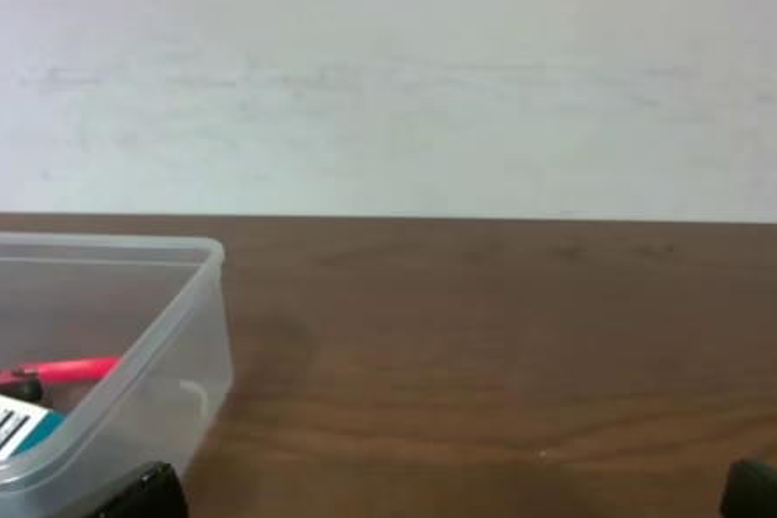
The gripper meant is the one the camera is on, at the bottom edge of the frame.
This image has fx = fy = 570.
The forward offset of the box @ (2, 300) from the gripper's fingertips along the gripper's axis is twenty-seven centimetres.
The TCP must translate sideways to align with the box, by twenty-nine centimetres to the left.
